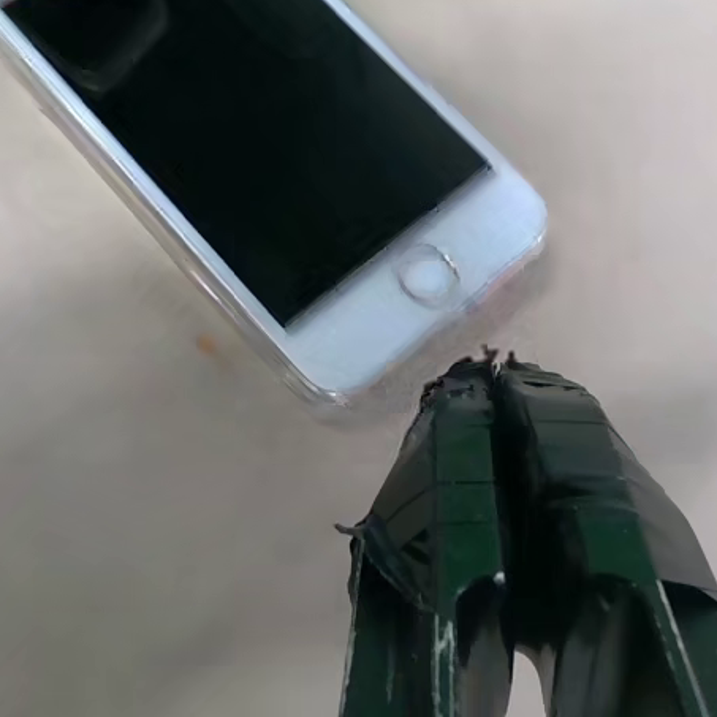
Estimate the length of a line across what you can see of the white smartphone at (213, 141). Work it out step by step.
Real size ≈ 6.0 cm
Edges: (137, 213), (352, 12)
Apparent size = √((352 - 137)² + (213 - 12)²) = 294 px
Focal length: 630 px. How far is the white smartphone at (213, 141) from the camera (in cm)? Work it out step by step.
Distance = focal length · real size / apparent size = 630 · 6.0 / 294 = 12.9 cm
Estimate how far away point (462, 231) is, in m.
0.121
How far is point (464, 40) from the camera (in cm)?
14.3
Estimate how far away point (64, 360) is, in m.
0.113
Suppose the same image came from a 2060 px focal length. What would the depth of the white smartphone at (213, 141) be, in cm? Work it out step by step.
Distance = focal length · real size / apparent size = 2060 · 6.0 / 294 = 42.0 cm
